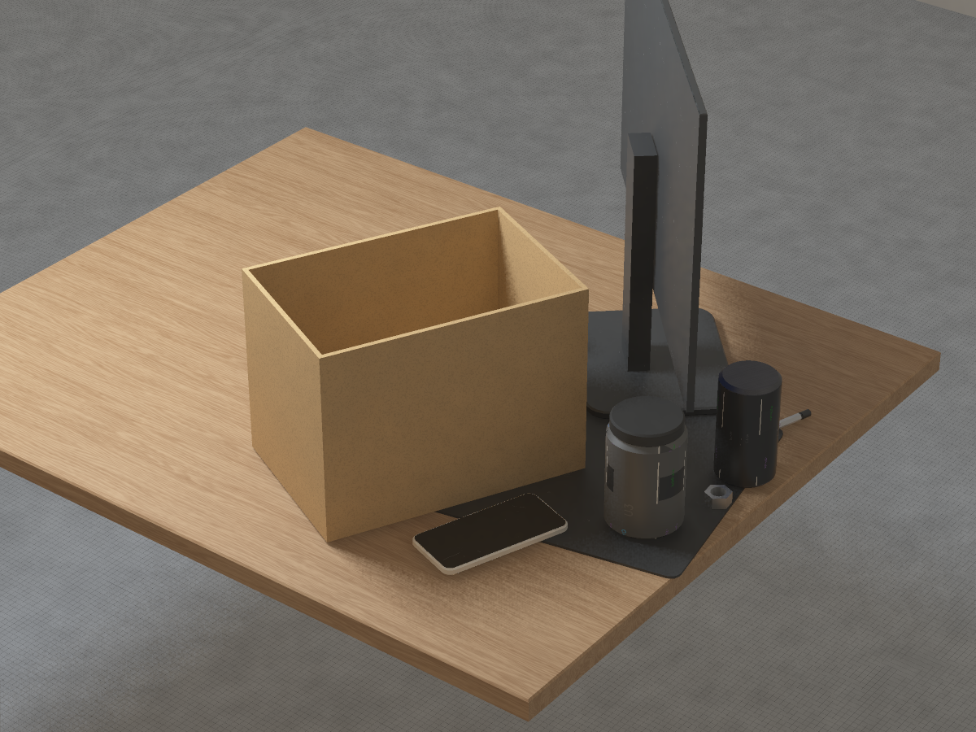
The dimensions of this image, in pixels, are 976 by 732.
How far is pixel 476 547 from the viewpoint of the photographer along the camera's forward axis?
2.628m

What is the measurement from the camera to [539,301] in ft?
8.624

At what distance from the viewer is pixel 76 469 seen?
2770 mm

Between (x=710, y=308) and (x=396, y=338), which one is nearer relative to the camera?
(x=396, y=338)

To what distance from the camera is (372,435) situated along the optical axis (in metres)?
2.611

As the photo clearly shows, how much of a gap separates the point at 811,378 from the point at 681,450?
36.2cm

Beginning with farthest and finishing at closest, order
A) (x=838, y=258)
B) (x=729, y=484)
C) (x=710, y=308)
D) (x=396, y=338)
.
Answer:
(x=838, y=258) > (x=710, y=308) > (x=729, y=484) > (x=396, y=338)

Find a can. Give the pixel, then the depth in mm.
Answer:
[747, 424], 2685 mm

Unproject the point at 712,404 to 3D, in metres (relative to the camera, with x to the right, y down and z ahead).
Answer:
(0.246, 0.042, 2.853)

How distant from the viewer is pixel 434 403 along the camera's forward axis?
262.8 cm

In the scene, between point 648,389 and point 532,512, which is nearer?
point 532,512

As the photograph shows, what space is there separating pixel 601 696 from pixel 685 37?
220.4 cm

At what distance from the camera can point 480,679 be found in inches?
97.15

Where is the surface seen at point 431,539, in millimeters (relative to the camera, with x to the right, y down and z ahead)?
(-57, 177, 2640)

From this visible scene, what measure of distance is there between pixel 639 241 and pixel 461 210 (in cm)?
48.6

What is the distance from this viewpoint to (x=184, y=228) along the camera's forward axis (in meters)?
3.226

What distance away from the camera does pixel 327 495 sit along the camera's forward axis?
2622mm

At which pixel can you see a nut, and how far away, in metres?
(717, 497), 2.694 metres

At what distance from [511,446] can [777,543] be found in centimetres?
127.8
